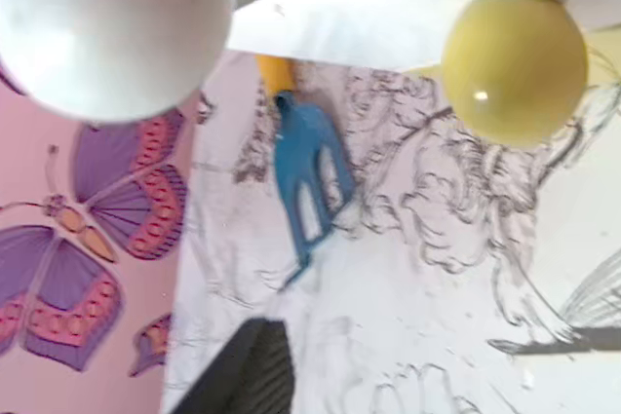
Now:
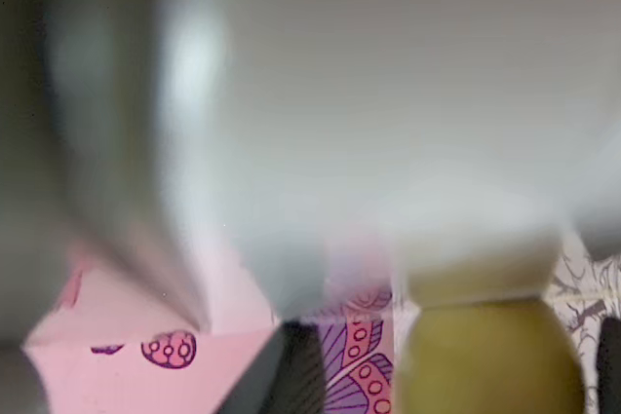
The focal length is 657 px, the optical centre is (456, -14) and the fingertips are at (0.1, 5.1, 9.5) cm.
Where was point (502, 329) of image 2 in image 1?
[540, 11]
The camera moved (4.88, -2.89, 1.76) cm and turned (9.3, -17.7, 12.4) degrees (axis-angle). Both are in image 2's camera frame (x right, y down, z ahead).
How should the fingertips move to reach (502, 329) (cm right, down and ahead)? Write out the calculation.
Match in image 1: (540, 11)
Lens distortion: small
Without the rotation = (540, 11) rotated by (-9.3, 17.7, -12.4) degrees = (781, 82)
Shift in x = 781 - 502 = 279 px
Pixels from centre = 781 - 456 = 325 px
Depth = (focal length * move right - pixels from centre * move ahead) / shift = (657 * 4.88 - 325 * 1.76) / 279 = (3206.16 - 572) / 279 = 2634.16 / 279 = 9.4 cm
Right of the camera: about 0.7 cm
Down from the camera: about 4.6 cm
From the fingertips = (right, down, depth) - fingertips = (0.7, 4.6, 9.4) - (0.1, 5.1, 9.5) = (0.6, -0.5, -0.1) cm
Between the fingers? yes
